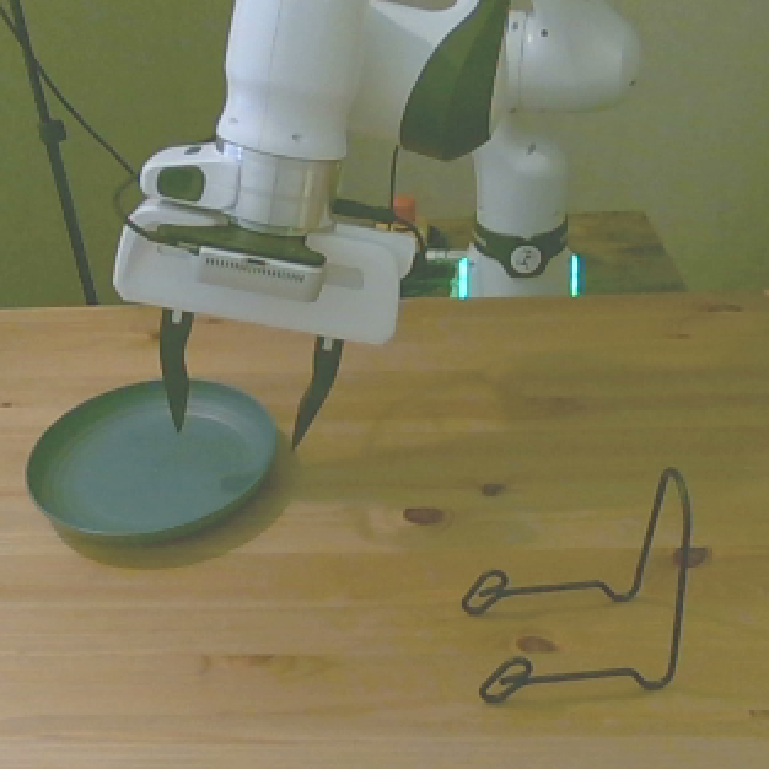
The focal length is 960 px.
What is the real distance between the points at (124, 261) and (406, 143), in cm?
21.4
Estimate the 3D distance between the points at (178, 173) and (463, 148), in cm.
19.9
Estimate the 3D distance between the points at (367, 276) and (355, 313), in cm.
2.8
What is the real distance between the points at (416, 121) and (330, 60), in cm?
9.2
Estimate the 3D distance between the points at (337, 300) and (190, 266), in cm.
10.4
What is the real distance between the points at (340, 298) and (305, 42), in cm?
17.4
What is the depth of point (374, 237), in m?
0.65
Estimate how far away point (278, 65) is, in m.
0.58
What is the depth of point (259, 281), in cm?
66.1
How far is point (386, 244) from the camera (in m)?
0.65
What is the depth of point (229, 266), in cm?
65.6
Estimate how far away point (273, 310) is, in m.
0.67
